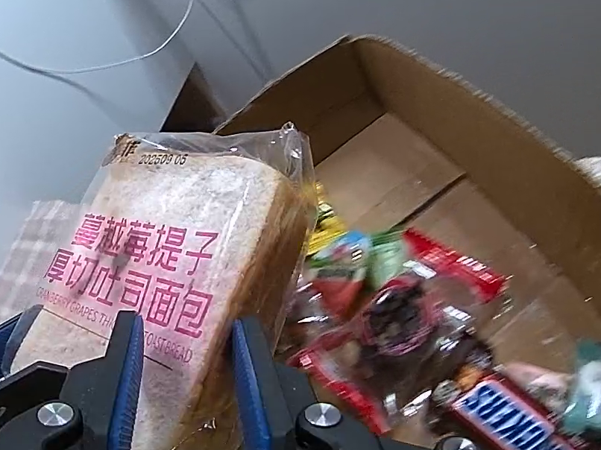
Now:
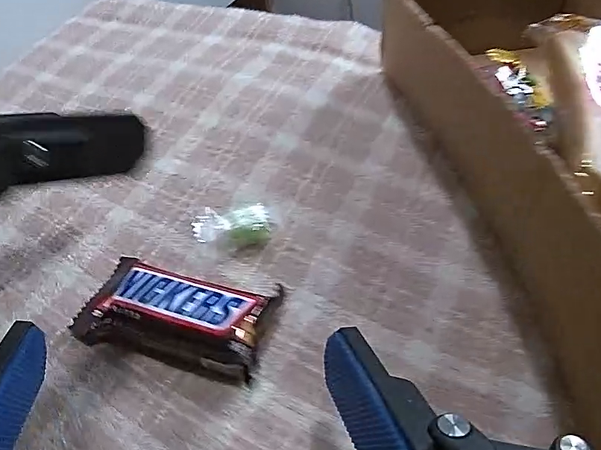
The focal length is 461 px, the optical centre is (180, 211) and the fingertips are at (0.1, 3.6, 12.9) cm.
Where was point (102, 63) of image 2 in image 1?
[34, 293]
